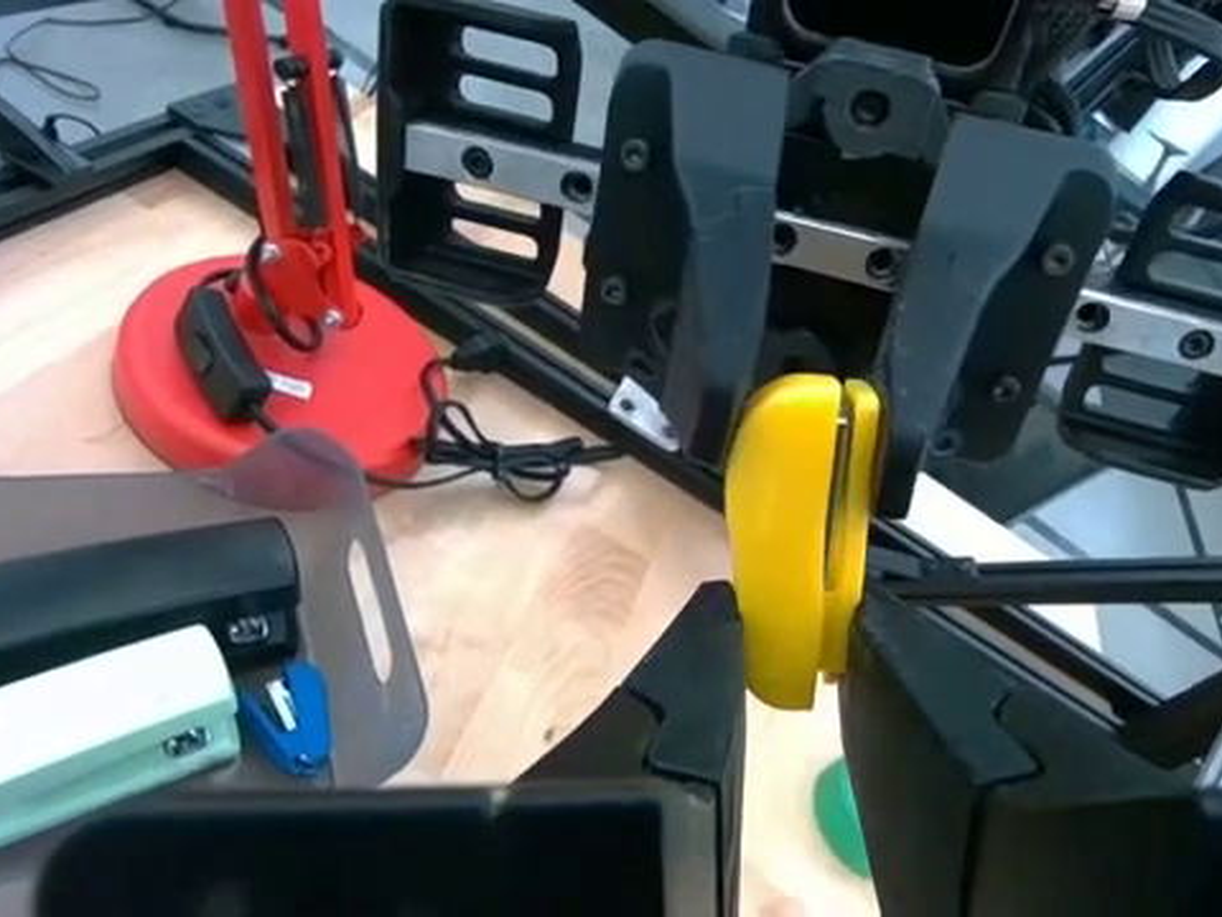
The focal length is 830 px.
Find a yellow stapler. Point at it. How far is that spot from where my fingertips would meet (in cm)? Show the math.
Where the fingertips would meet: pixel (785, 611), depth ≈ 11.0 cm
Yellow stapler: pixel (798, 536), depth ≈ 9.7 cm
Forward = object depth - fingertip depth = 9.7 - 11.0 = -1.3 cm
Right of the fingertips ≈ 0.0 cm
Down from the fingertips ≈ -1.1 cm
Total distance = √(forward² + right² + down²) = √((-1.3)² + 0.0² + (-1.1)²) = 1.7 cm
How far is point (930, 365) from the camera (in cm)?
11.7
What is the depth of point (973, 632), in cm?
54.9
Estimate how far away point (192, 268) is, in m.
0.396
